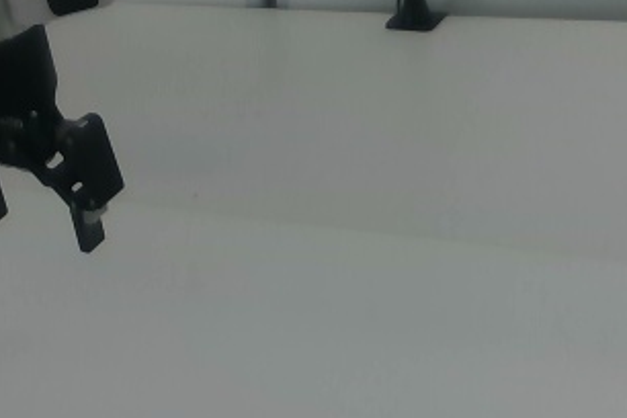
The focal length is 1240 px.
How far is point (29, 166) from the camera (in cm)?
83.9
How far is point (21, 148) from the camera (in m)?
0.830
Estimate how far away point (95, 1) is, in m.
0.781
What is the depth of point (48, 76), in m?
0.816
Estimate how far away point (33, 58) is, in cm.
79.8
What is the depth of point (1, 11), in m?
0.759
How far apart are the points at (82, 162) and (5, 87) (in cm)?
6.9
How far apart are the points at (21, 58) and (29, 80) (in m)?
0.017
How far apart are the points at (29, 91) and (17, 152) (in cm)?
4.9
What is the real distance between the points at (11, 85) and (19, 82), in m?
0.006
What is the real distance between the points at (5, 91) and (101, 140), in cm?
7.1
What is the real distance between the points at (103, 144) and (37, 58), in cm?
7.0
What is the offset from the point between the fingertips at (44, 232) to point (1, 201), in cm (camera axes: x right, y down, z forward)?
-3.5, -2.3, 1.8
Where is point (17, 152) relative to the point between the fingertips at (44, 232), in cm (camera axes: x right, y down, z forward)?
-0.6, -5.1, -7.1
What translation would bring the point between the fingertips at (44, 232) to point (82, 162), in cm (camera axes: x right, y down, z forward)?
4.0, -4.2, -8.9
